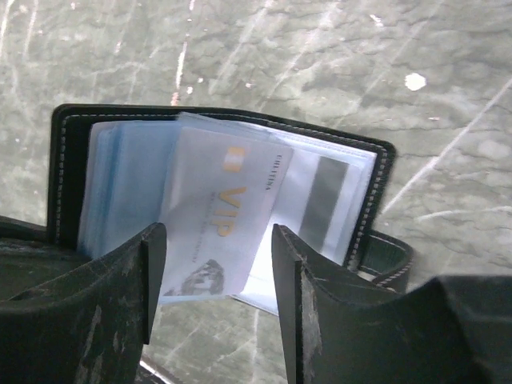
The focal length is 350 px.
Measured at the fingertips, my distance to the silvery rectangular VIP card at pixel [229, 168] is 2.9 centimetres.
